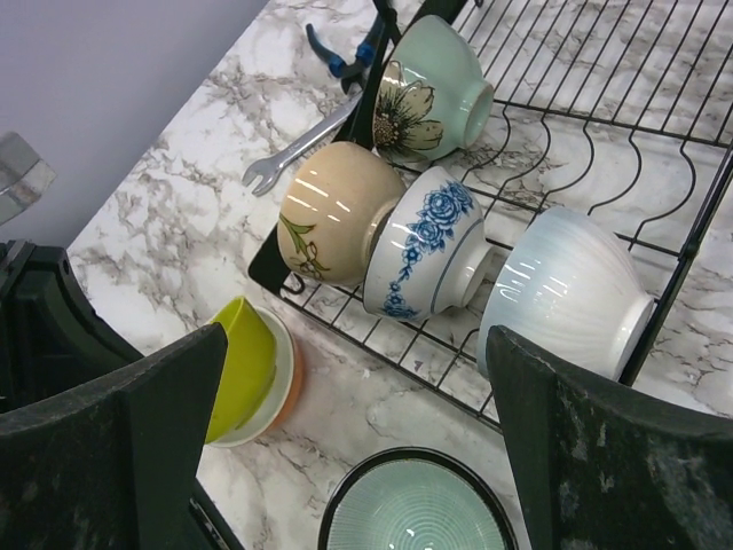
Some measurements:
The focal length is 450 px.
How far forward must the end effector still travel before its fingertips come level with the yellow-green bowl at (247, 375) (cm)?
I'd say 6.6 cm.
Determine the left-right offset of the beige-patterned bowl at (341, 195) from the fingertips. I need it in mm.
Something like 13 mm to the left.
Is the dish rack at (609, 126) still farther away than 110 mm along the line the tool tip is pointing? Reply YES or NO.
YES
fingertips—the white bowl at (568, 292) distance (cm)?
Around 13.2 cm to the white bowl at (568, 292).
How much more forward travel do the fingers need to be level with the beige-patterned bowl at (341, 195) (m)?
About 0.165 m, forward only.
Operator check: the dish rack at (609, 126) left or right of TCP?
Right.
